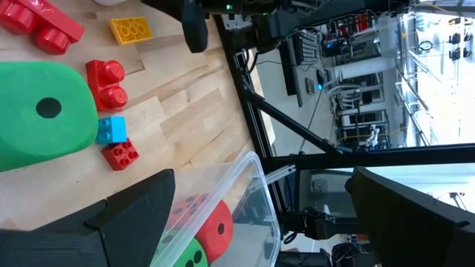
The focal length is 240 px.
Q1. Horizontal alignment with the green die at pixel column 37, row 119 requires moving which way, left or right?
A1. I'm going with left.

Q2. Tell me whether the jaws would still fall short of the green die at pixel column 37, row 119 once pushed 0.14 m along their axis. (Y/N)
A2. N.

